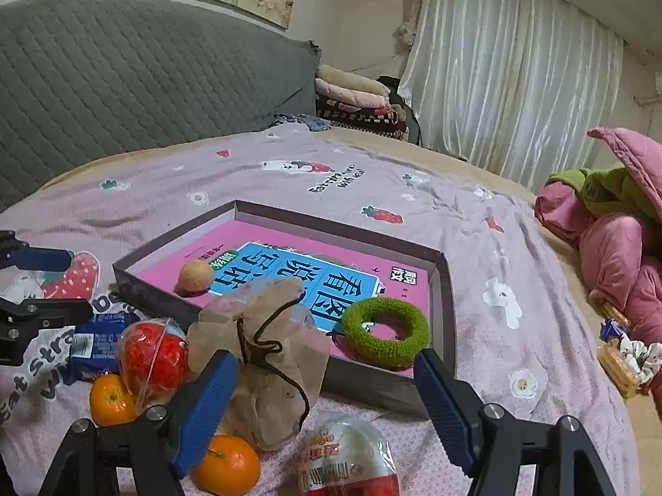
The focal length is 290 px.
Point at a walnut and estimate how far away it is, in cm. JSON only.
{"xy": [196, 275], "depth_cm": 24.0}
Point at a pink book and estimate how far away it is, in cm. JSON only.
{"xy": [377, 272], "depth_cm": 33.9}
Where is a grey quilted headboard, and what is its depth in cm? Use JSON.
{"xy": [118, 83], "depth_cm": 52.0}
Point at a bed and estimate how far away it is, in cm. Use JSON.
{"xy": [425, 211], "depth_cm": 57.0}
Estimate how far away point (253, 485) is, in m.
0.126
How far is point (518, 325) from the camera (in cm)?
29.4
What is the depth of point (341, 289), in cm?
29.8
